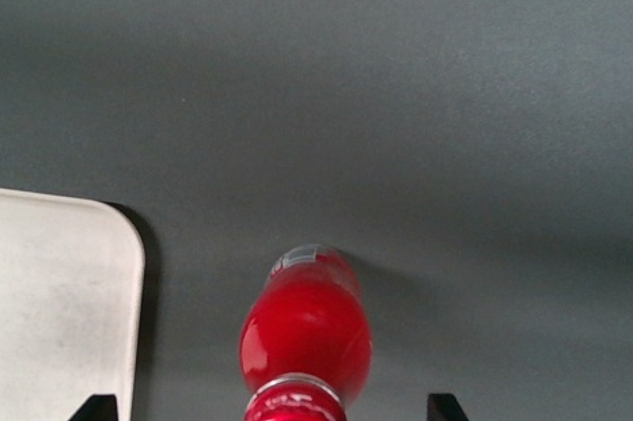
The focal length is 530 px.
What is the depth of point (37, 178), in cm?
30.2
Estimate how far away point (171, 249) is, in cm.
30.5
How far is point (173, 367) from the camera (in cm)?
31.2
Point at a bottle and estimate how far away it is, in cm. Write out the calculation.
Pixel: (307, 338)
Endpoints: (244, 376), (368, 373)
Size in pixels = √((368 - 244)² + (376 - 373)²) = 124 px
Actual size ≈ 4.3 cm
Distance from the camera = focal length × actual size / size in pixels = 530 × 4.3 / 124 = 18.4 cm
